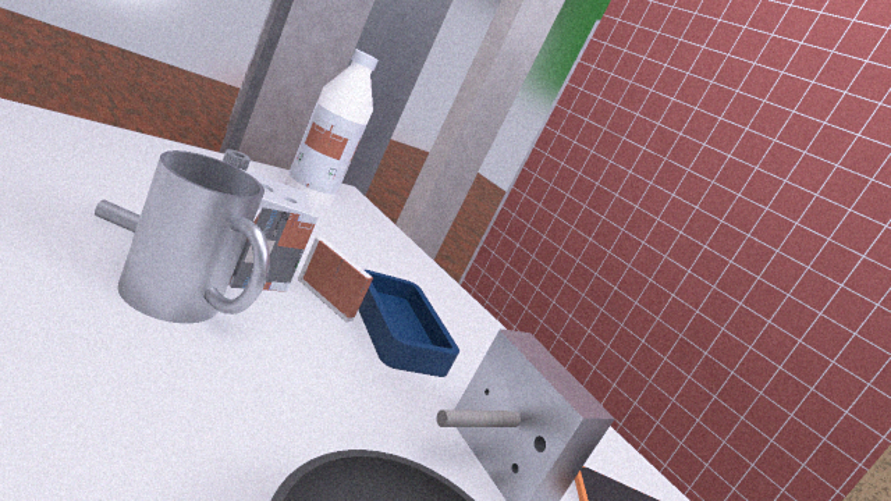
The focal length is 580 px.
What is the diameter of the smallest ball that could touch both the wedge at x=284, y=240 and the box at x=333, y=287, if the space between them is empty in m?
0.020 m
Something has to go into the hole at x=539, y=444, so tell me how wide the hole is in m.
0.010 m
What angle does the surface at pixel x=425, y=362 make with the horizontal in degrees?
90°
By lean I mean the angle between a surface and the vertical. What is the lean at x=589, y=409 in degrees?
90°
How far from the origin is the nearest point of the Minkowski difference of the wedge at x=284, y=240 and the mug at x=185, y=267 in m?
0.020 m
